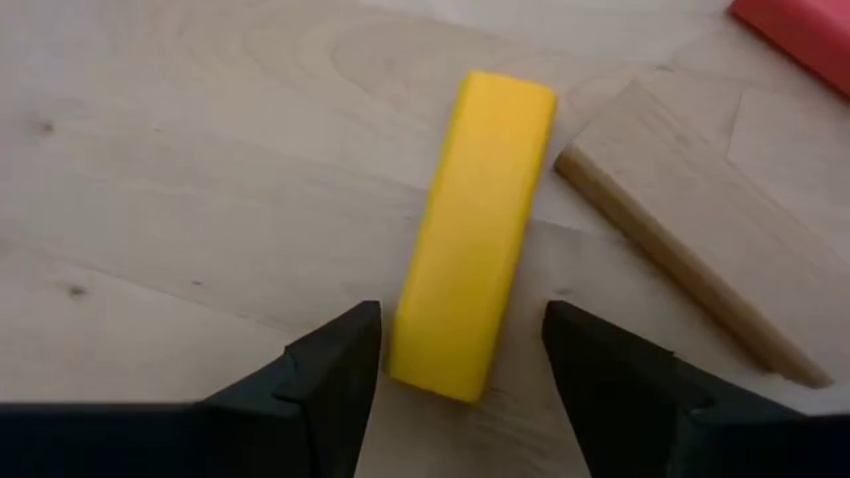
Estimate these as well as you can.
If a vertical line swept across the image from right to left, which would it hit last: the tan block at x=678, y=259 or the yellow block at x=474, y=231?
A) the yellow block
B) the tan block
A)
Where would you grab the red block at x=797, y=31, its right or left side, to pull it out toward the nearest side edge of the image?
A) right
B) left
A)
Seen from the camera, in which direction would pushing the tan block at x=678, y=259 sideways never bring it nearer to the yellow block at x=474, y=231: right or left?
A) right
B) left
A)
